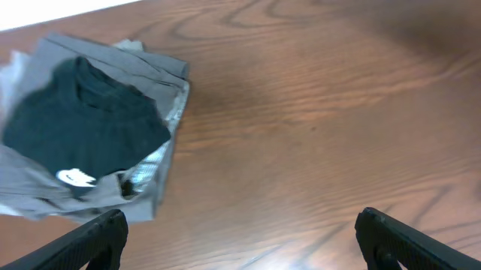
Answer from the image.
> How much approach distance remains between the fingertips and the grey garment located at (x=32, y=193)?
Approximately 18.6 cm
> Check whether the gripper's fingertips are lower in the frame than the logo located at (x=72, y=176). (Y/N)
Y
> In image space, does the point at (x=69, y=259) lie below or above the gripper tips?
Below
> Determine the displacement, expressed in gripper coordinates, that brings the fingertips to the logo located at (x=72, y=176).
21.4 cm left, 10.9 cm down and 17.9 cm forward
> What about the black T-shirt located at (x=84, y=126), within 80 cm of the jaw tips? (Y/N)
Y
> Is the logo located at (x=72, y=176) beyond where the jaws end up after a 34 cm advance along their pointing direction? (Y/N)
N
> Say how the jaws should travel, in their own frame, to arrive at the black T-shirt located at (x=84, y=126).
21.1 cm left, 6.0 cm down and 22.5 cm forward
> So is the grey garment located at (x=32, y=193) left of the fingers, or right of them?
Left
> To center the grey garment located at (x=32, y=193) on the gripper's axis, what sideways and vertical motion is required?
28.3 cm left and 14.2 cm down
